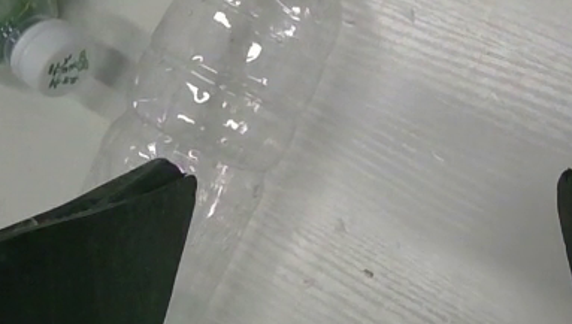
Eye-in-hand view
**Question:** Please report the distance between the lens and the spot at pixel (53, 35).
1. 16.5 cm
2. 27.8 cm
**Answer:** 2

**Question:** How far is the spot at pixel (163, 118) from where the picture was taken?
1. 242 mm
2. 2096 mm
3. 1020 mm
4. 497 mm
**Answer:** 1

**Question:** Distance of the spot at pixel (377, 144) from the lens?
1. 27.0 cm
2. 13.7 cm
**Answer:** 1

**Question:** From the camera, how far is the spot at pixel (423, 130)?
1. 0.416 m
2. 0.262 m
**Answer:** 2

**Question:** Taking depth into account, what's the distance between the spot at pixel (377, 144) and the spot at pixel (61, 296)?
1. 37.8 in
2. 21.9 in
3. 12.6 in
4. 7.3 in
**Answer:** 4

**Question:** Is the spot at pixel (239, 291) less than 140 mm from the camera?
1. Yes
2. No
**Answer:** 2

